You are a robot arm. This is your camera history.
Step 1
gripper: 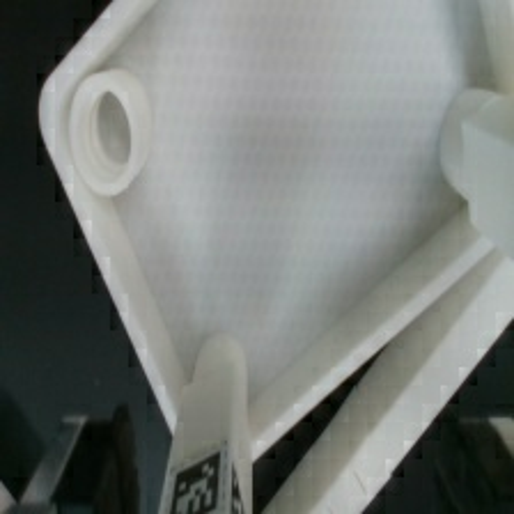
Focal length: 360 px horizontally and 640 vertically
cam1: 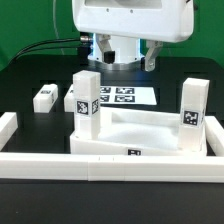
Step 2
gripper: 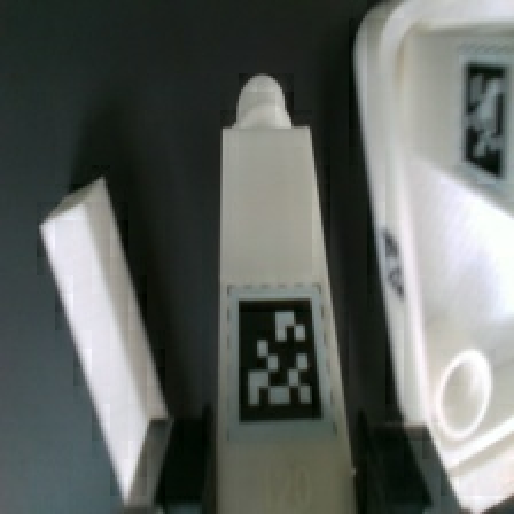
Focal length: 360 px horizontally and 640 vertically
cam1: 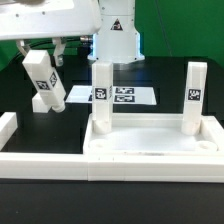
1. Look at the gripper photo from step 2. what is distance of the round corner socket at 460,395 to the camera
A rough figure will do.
About 0.21 metres
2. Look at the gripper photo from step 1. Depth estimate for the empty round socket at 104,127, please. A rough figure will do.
About 0.20 metres
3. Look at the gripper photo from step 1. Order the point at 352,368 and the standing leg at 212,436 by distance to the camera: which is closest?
The standing leg at 212,436
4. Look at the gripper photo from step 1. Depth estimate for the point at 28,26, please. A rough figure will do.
About 0.19 metres
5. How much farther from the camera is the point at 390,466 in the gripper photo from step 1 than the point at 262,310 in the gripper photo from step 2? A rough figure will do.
0.13 metres
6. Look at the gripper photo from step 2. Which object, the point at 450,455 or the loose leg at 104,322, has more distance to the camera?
The point at 450,455
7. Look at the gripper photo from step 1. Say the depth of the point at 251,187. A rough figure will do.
About 0.21 metres
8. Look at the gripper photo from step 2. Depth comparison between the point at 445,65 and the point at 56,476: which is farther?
The point at 56,476
